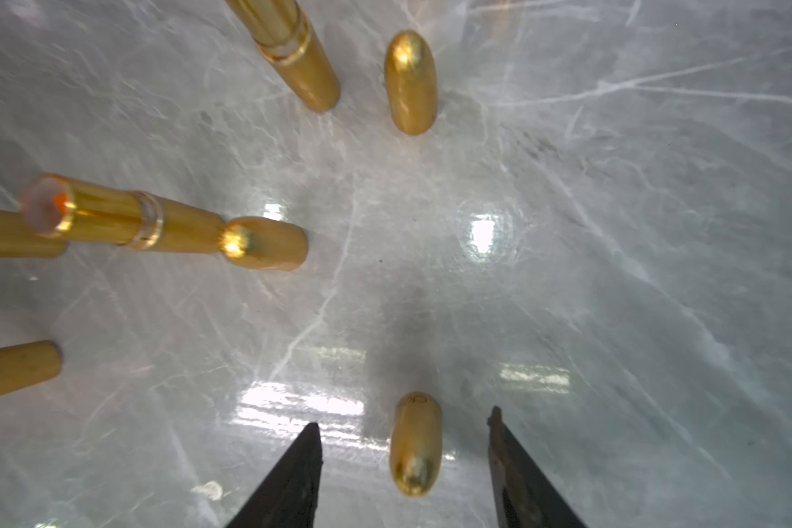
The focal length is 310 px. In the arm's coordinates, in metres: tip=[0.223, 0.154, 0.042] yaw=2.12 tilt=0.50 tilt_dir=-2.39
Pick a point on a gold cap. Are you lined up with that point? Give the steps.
Gold cap: at (416, 447)
Where the gripper would land: (409, 430)
Error right in the picture ~ 0.002 m
Error up in the picture ~ -0.004 m
Picture right, in the arm's axes = (cos(yaw), sin(yaw)) = (cos(2.12), sin(2.12)) = (-0.522, 0.853)
Picture up, in the arm's axes = (-sin(yaw), cos(yaw)) = (-0.853, -0.522)
Move = error right * picture right + error up * picture up = 0.002 * (-0.522, 0.853) + (-0.004) * (-0.853, -0.522) = (0.002, 0.004) m
Target = tip + move = (0.223, 0.154) + (0.002, 0.004) = (0.225, 0.158) m
Length of the move = sqrt(0.002**2 + 0.004**2) = 0.004 m
Lined up (within 0.02 m)? 0.004 < 0.02, so yes
